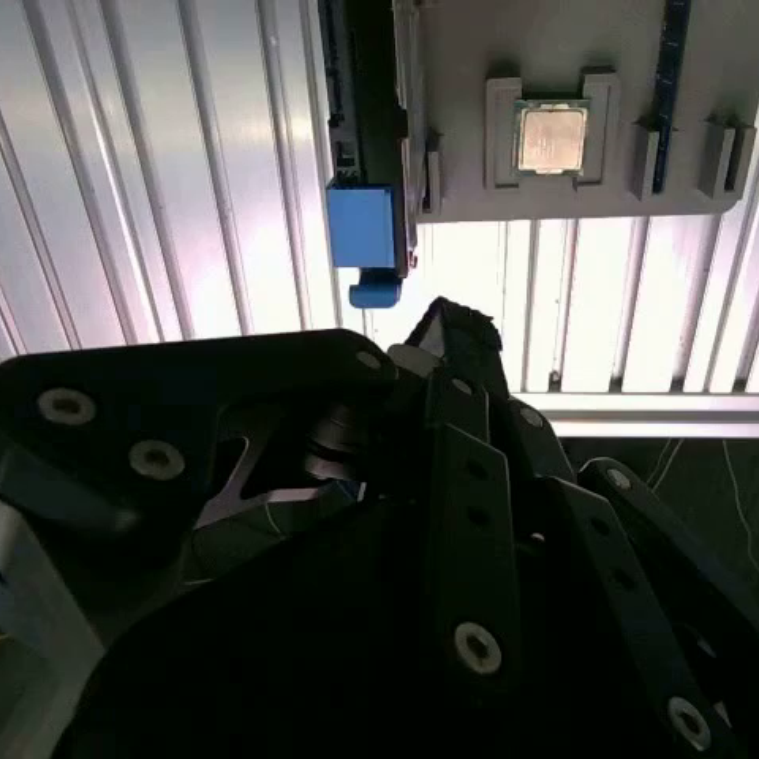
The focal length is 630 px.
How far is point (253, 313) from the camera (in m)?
0.401
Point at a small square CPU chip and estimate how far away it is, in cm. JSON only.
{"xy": [551, 133], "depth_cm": 31.4}
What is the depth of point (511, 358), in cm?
40.8
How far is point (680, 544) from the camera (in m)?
0.104
